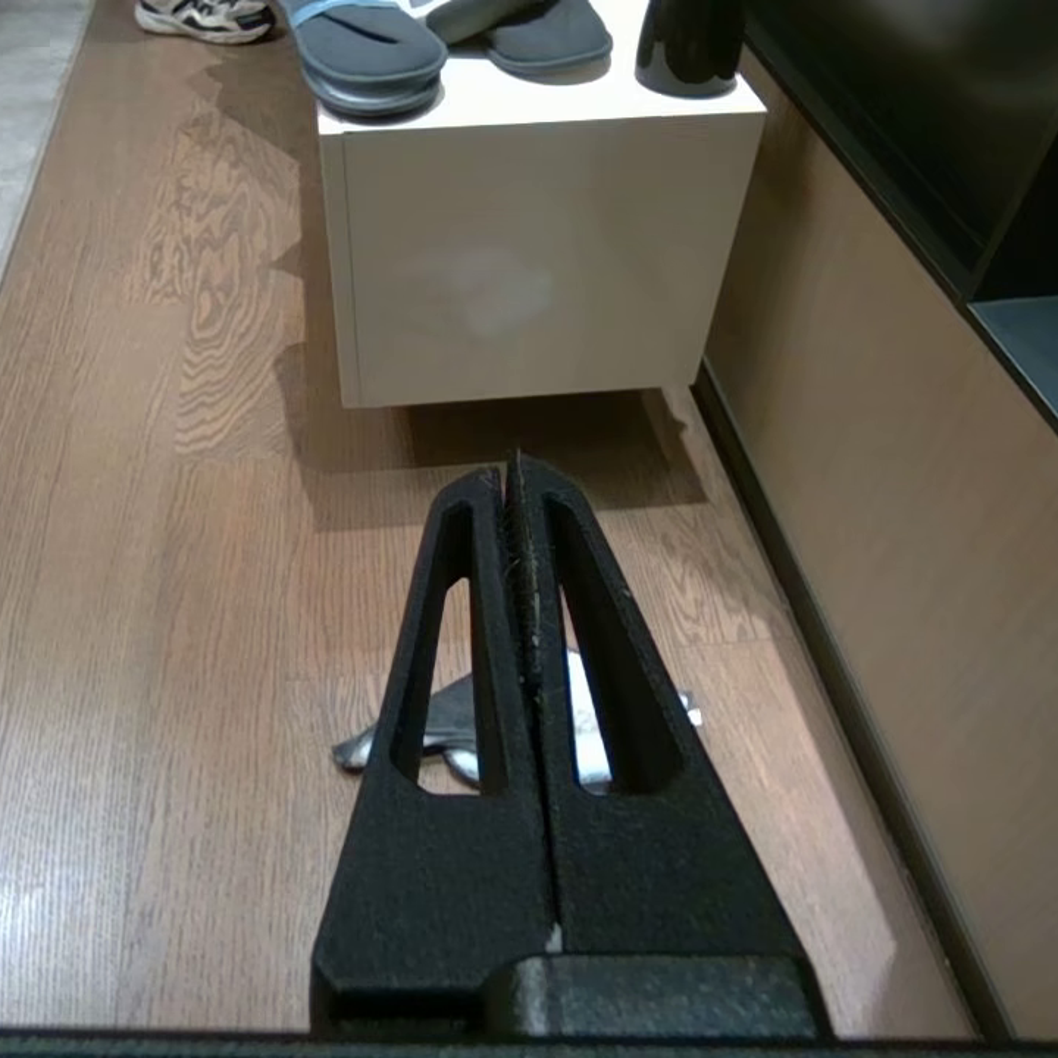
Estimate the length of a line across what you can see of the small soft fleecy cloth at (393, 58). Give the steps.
True size ≈ 12.3 cm
Edges: (300, 58), (445, 58)
Apparent size = 445 − 300 = 145 px
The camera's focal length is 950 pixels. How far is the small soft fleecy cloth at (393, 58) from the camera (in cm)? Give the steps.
Distance from the camera = focal length × true size / apparent size = 950 × 12.3 / 145 = 80.6 cm
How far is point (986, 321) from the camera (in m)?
0.61
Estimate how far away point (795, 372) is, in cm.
88.7
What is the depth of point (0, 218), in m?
1.41
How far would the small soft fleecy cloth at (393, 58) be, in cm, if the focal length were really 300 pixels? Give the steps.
Distance from the camera = focal length × true size / apparent size = 300 × 12.3 / 145 = 25.4 cm
